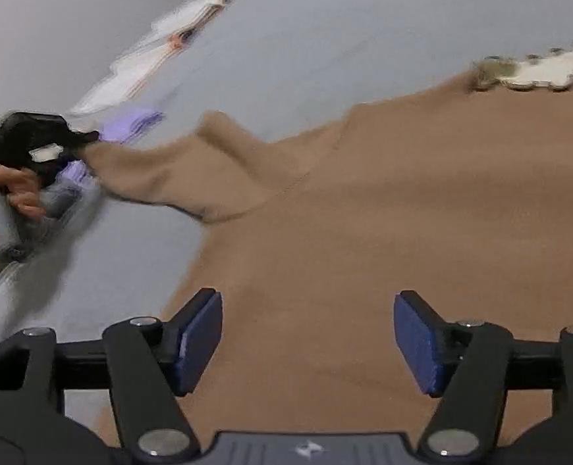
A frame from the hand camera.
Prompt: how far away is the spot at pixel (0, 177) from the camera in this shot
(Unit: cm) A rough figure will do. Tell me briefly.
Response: Along the camera's viewing axis, the spot at pixel (0, 177) is 44 cm out.

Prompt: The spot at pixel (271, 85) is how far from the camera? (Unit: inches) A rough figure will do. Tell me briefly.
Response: From the lens, the spot at pixel (271, 85) is about 23 in away.

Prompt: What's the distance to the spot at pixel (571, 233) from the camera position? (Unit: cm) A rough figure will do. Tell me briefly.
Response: The depth of the spot at pixel (571, 233) is 21 cm.

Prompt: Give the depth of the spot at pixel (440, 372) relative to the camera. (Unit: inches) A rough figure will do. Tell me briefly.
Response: From the viewpoint of this photo, the spot at pixel (440, 372) is 4 in away.

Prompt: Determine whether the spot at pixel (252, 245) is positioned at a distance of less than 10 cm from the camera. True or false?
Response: false

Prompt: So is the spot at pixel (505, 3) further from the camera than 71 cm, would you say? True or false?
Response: false

